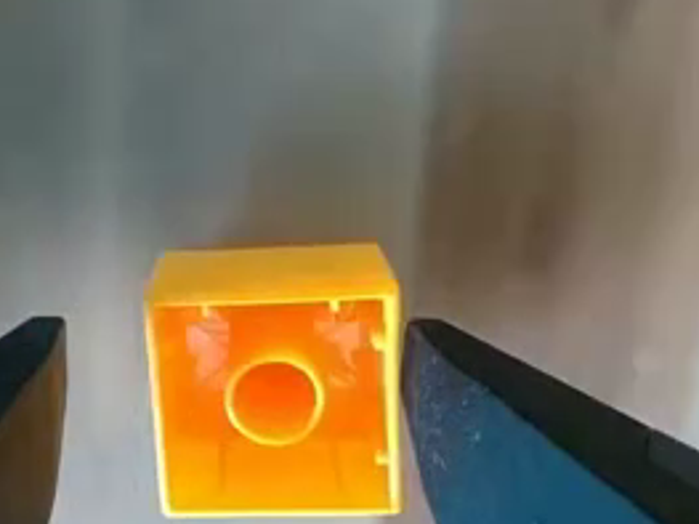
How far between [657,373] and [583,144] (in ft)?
0.13

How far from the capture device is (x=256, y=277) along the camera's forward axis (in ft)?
0.38

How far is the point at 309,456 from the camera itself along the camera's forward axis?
0.11 metres

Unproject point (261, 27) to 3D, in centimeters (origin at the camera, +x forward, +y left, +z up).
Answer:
(12.3, 1.3, 3.4)

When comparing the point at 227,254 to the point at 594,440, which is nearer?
the point at 594,440

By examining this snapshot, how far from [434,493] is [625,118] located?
63mm

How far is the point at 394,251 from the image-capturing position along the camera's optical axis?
13.5 centimetres

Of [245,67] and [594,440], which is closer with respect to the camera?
[594,440]

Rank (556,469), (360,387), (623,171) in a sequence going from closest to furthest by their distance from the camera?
1. (556,469)
2. (360,387)
3. (623,171)

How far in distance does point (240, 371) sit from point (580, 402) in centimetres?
4.1

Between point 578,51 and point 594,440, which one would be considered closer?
point 594,440

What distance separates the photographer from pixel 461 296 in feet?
0.46

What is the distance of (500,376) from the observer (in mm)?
93

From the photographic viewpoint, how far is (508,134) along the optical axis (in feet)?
0.43

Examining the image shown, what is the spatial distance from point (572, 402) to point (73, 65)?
0.269ft

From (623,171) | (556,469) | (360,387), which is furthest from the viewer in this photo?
(623,171)

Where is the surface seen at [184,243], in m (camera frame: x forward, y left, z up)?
(0.132, 0.026, 0.003)

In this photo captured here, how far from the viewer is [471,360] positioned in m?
0.10

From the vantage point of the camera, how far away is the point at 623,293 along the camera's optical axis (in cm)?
14.1

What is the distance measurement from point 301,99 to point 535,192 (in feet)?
0.12

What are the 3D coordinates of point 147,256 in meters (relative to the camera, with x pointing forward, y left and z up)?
(0.132, 0.032, 0.001)

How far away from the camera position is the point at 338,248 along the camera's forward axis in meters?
0.13

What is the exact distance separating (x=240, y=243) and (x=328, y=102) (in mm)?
25
